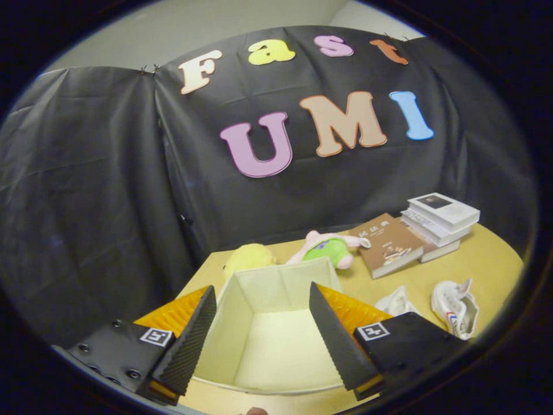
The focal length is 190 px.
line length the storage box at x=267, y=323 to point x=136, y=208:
823 millimetres
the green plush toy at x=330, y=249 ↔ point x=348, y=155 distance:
550 millimetres
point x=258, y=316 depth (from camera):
364 millimetres
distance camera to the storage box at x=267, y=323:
338 millimetres
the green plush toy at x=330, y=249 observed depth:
464 millimetres
